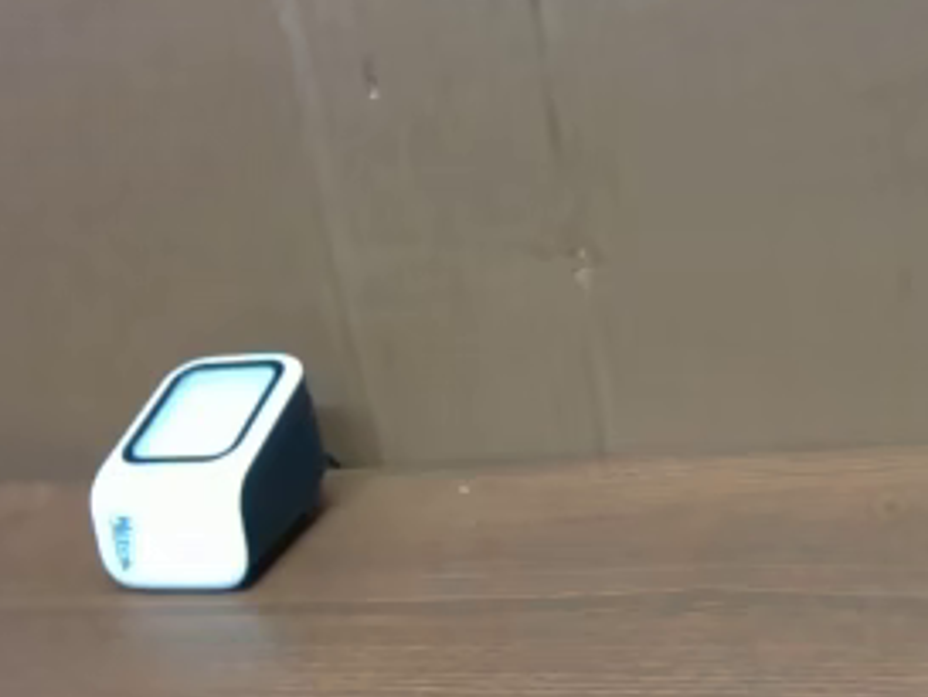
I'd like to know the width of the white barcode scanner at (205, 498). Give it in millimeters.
115 millimeters.
